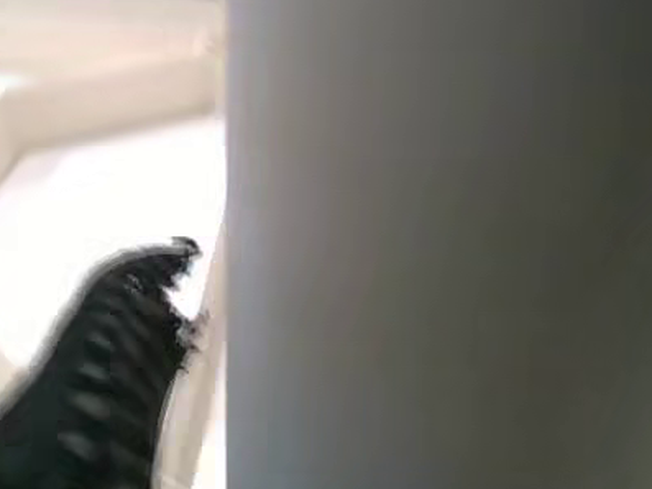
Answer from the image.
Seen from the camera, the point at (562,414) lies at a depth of 5.4 centimetres.
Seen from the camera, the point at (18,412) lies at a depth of 6.8 centimetres.
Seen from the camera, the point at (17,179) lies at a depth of 28.4 centimetres.
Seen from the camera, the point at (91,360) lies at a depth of 7.4 centimetres.
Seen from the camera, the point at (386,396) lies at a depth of 5.6 centimetres.
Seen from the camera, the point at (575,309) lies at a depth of 4.8 centimetres.
